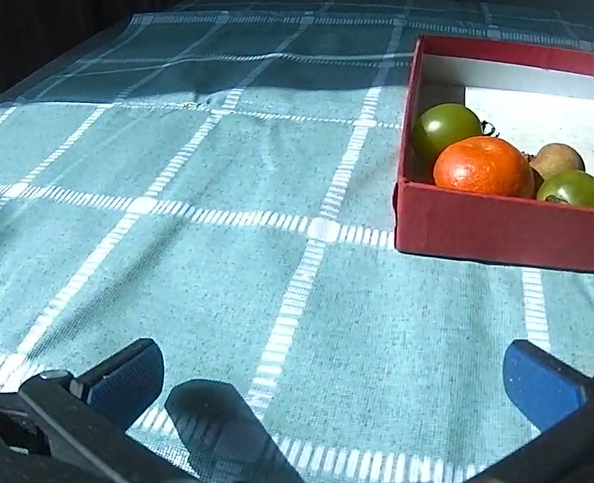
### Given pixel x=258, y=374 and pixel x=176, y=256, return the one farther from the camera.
pixel x=176, y=256

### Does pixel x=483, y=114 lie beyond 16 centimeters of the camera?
yes

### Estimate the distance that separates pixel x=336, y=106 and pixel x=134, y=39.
27.6 centimeters

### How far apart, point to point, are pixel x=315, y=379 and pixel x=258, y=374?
1.9 centimeters

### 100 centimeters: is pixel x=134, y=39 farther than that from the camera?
no

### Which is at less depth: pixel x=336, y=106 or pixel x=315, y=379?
pixel x=315, y=379

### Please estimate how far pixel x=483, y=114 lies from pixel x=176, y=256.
20.2 centimeters

